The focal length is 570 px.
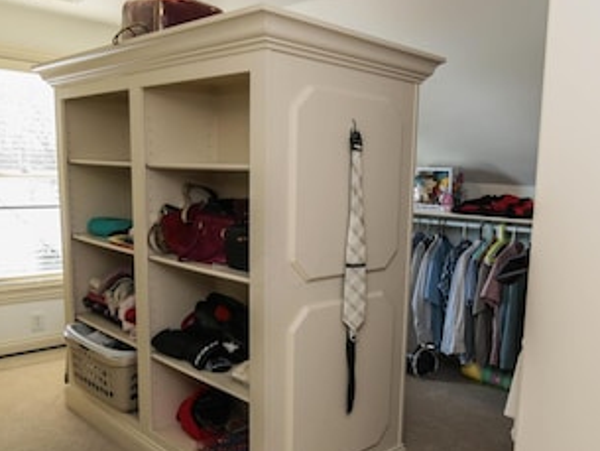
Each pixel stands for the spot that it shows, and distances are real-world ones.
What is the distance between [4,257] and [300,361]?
287cm

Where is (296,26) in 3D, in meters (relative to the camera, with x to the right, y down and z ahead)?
(0.00, -0.65, 1.94)

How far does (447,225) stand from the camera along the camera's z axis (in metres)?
4.14

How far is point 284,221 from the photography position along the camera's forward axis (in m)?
2.04

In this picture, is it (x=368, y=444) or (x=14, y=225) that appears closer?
(x=368, y=444)

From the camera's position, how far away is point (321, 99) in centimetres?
207

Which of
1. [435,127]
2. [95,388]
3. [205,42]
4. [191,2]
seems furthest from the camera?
[435,127]

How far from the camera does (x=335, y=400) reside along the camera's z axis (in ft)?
7.45

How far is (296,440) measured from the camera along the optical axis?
84.6 inches

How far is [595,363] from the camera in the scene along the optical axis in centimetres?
125

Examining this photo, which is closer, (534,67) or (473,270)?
(534,67)

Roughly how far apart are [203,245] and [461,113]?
2.03 metres

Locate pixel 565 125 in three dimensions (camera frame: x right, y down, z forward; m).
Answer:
(0.62, -0.23, 1.28)

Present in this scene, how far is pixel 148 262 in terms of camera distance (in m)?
2.69

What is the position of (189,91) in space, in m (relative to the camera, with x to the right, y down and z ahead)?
(-0.49, -0.61, 2.78)

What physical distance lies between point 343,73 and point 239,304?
47.1 inches

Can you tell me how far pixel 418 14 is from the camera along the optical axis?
3.16m

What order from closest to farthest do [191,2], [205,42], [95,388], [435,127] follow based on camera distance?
1. [205,42]
2. [191,2]
3. [95,388]
4. [435,127]

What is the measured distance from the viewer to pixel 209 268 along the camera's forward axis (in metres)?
2.40

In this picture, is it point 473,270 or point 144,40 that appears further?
point 473,270

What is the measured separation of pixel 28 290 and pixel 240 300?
2.06m

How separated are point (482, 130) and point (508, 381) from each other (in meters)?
1.69

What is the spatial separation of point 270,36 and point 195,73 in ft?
1.54
